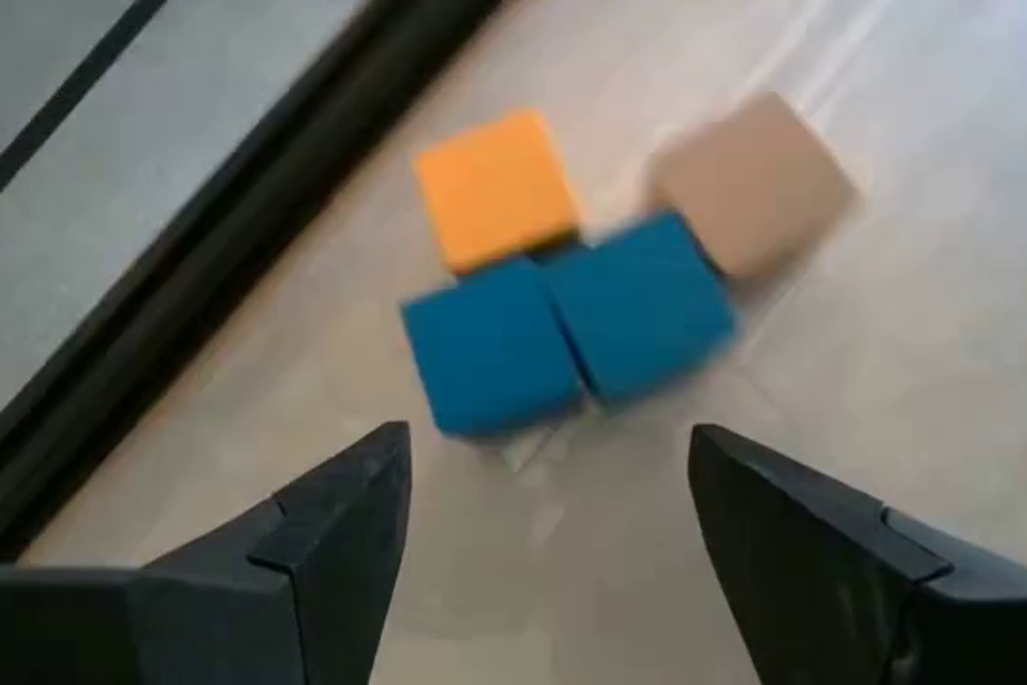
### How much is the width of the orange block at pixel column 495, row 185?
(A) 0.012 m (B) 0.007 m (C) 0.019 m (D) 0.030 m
(D) 0.030 m

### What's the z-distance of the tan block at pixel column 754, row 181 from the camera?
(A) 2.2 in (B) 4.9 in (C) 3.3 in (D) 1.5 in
(B) 4.9 in

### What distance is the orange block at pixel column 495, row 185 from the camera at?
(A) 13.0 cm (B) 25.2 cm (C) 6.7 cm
(A) 13.0 cm

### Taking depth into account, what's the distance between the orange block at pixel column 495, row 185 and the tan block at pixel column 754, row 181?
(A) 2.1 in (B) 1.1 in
(A) 2.1 in

